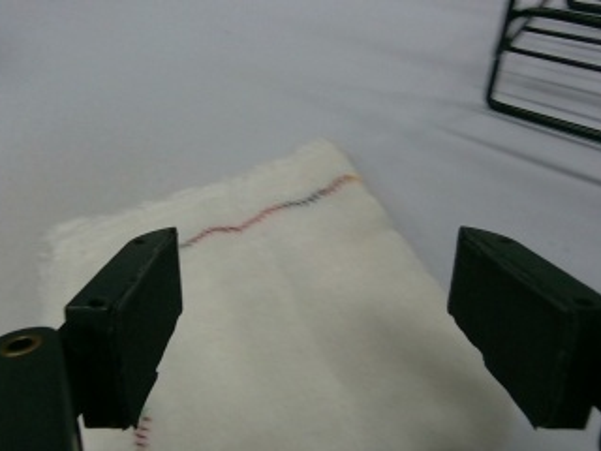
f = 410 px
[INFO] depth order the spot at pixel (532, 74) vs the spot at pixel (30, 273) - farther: The spot at pixel (532, 74)
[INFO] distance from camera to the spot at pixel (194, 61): 277 mm
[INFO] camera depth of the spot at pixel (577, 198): 173 mm
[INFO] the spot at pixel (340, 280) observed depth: 163 mm
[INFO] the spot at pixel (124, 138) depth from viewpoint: 237 mm
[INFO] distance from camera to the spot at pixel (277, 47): 272 mm
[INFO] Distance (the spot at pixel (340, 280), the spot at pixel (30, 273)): 145 mm
